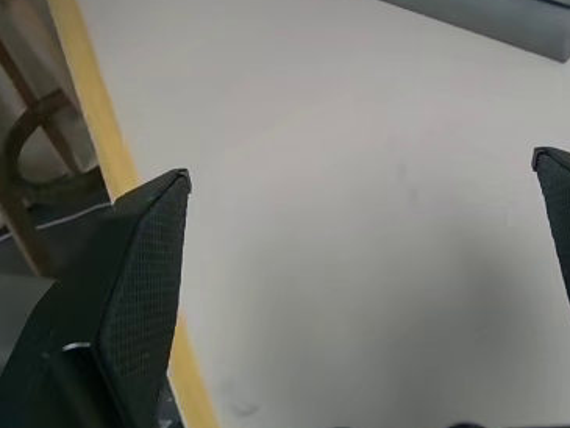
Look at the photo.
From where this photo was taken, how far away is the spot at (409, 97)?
The spot at (409, 97) sits about 28.8 centimeters away.

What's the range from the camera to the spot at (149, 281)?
10.3 centimeters or so.

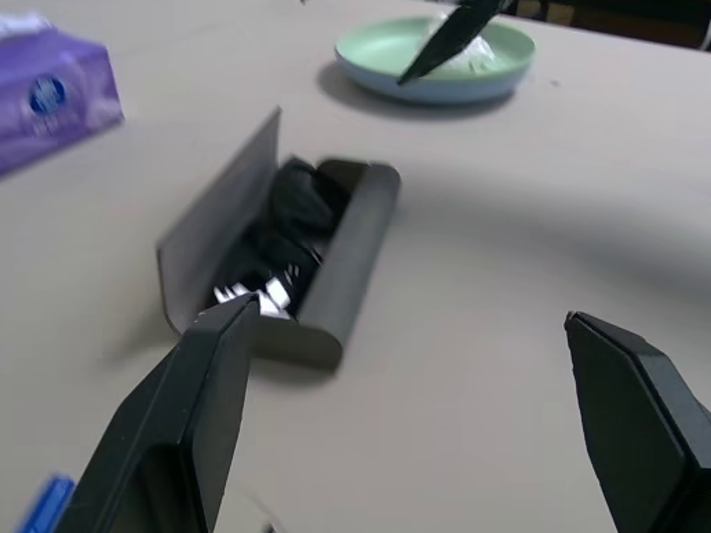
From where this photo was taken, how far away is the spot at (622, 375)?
The spot at (622, 375) sits about 9.7 centimeters away.

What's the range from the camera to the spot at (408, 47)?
59.2 centimeters or so.

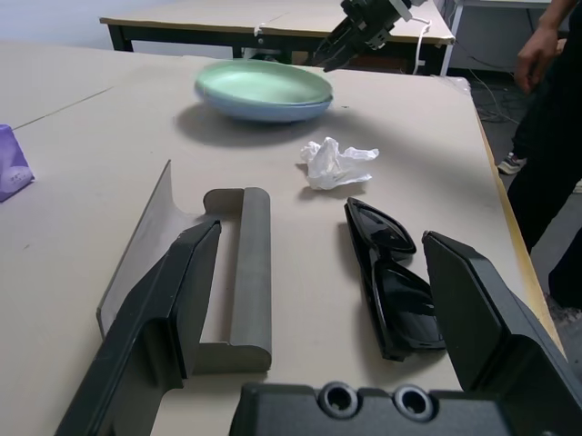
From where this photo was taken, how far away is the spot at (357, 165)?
The spot at (357, 165) sits about 34.8 centimeters away.

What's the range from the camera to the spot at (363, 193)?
35.3 centimeters or so.

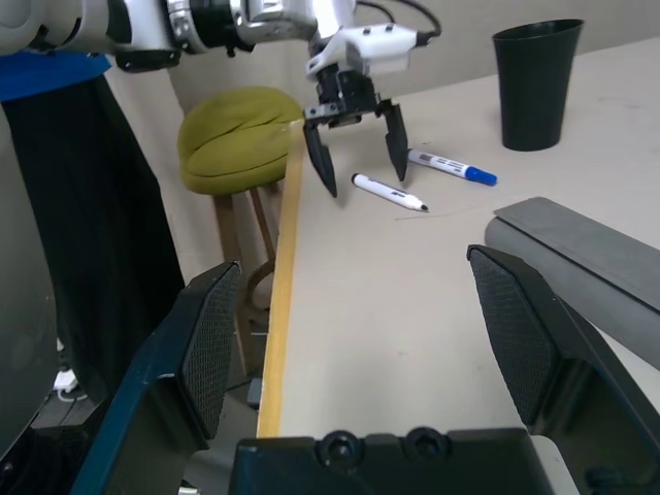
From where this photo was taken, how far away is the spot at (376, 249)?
The spot at (376, 249) sits about 35.4 centimeters away.

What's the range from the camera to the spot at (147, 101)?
115.1 centimeters or so.

